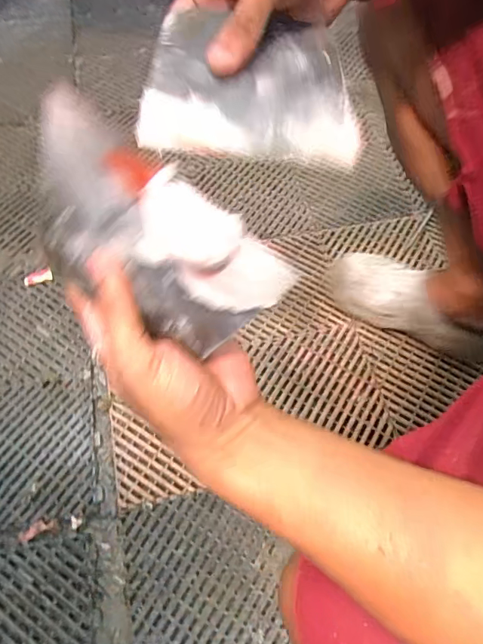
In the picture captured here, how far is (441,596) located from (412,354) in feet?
1.81

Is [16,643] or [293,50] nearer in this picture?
[293,50]

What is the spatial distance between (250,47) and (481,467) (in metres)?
0.31

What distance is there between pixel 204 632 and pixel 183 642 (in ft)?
0.09

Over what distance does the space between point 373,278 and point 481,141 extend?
315 mm

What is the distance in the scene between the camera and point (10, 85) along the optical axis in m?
1.05

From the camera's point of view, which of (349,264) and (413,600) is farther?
(349,264)

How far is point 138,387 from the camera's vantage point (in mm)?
235

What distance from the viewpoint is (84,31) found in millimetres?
1095

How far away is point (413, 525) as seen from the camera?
8.80 inches

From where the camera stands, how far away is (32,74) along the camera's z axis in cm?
104.2

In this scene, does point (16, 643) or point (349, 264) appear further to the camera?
point (349, 264)

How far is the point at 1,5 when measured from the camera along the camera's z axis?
1.24 m

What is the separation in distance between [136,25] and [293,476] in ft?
3.99

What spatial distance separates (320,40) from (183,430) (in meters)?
0.28

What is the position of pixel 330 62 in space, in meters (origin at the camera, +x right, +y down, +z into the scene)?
(0.062, -0.180, 0.312)

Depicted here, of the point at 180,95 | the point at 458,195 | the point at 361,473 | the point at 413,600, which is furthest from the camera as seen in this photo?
the point at 458,195

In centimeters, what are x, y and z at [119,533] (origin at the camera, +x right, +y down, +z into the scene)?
(-16.0, 27.7, 59.0)

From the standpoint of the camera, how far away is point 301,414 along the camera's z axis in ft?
2.19

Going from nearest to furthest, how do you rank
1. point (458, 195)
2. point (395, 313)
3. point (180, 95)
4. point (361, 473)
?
point (361, 473) < point (180, 95) < point (458, 195) < point (395, 313)

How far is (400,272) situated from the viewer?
28.02 inches

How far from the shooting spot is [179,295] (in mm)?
246

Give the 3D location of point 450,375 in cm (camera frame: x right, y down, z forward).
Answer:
(32.8, 8.3, 70.6)
